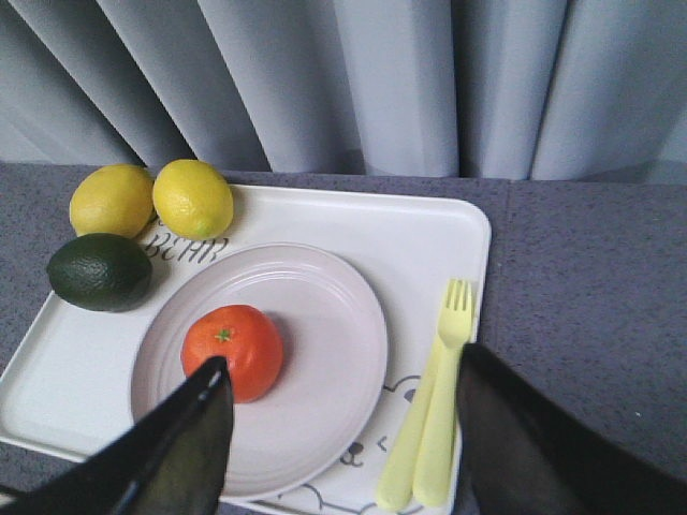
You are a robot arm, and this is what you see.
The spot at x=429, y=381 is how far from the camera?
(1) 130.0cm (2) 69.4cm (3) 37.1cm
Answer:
3
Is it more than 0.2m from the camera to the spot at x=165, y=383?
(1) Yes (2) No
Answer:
1
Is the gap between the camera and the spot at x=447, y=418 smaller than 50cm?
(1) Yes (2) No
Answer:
1
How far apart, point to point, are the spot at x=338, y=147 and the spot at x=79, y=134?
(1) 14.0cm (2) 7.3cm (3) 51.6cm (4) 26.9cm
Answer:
4
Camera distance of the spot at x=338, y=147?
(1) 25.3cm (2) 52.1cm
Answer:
2
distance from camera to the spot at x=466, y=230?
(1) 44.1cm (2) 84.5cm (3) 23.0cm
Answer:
1
